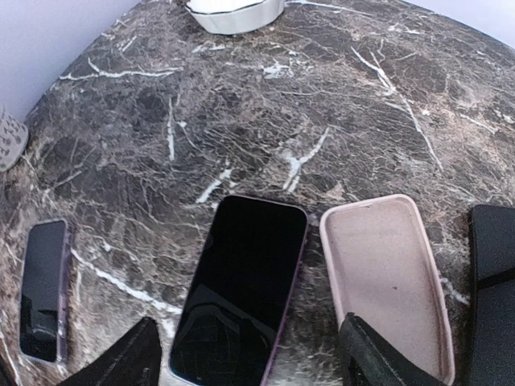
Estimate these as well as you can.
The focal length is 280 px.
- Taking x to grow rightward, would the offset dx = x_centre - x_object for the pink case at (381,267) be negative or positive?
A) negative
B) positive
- A) negative
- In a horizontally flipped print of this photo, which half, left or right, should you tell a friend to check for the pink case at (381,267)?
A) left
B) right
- A) left
